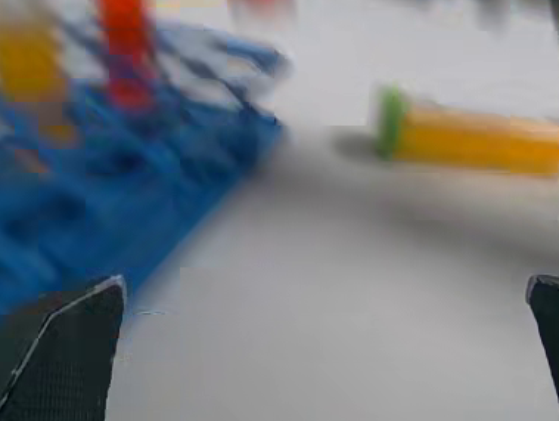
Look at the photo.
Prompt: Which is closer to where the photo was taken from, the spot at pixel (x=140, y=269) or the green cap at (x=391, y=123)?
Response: the spot at pixel (x=140, y=269)

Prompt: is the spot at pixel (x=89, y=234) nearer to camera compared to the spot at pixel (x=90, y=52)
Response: yes

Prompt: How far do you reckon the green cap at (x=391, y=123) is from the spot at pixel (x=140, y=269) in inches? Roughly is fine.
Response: 6 inches

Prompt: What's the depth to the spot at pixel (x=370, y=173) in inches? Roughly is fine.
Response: 12 inches

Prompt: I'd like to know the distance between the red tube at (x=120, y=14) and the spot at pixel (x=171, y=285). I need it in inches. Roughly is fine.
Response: 6 inches

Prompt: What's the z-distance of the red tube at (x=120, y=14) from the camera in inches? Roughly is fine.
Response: 11 inches

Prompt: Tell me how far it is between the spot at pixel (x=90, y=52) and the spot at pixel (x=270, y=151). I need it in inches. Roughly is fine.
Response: 4 inches

